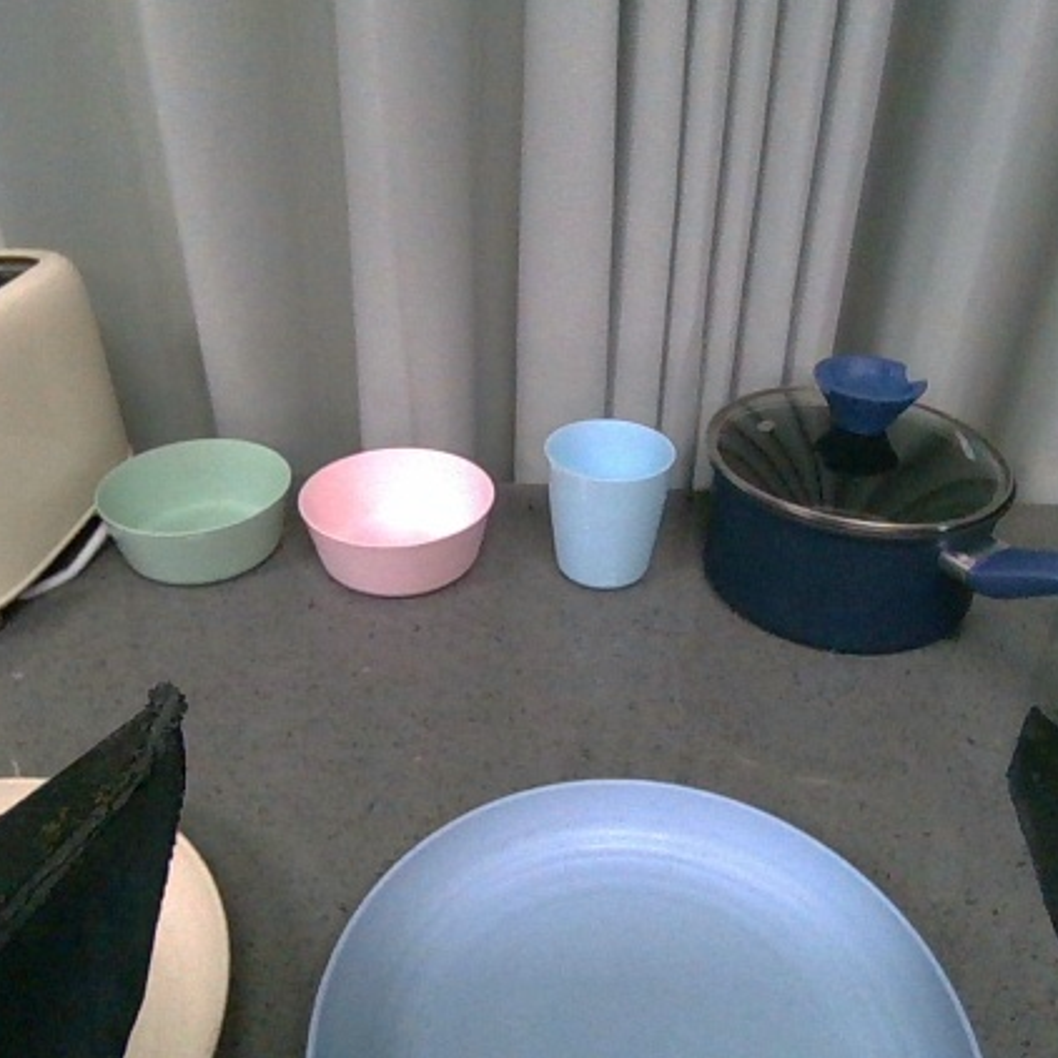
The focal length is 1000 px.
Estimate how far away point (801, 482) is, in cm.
52.7
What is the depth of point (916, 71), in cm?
56.9
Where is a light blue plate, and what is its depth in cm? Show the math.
Location: (635, 953)
Edge pixels: (339, 940), (923, 940)
Span in the image = 923 - 339 = 584 px
Physical span ≈ 21.0 cm
Distance = focal length * physical span / span in the image = 1000 * 21.0 / 584 = 36.0 cm
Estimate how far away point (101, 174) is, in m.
0.644
